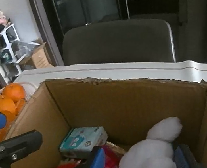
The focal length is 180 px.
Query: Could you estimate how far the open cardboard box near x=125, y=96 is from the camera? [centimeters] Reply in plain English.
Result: The z-distance from the camera to the open cardboard box near x=125, y=96 is 21.6 cm.
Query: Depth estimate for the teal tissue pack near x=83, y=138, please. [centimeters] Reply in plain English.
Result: The distance between the lens and the teal tissue pack near x=83, y=138 is 26.4 cm.
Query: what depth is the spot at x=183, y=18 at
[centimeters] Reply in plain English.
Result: The camera is separated from the spot at x=183, y=18 by 132.0 cm.
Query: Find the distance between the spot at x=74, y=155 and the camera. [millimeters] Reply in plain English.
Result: From where the picture was taken, the spot at x=74, y=155 is about 264 mm away.
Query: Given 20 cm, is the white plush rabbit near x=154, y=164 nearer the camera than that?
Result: Yes.
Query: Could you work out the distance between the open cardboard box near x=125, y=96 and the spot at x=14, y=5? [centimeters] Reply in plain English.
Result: The actual distance between the open cardboard box near x=125, y=96 and the spot at x=14, y=5 is close to 174.8 cm.
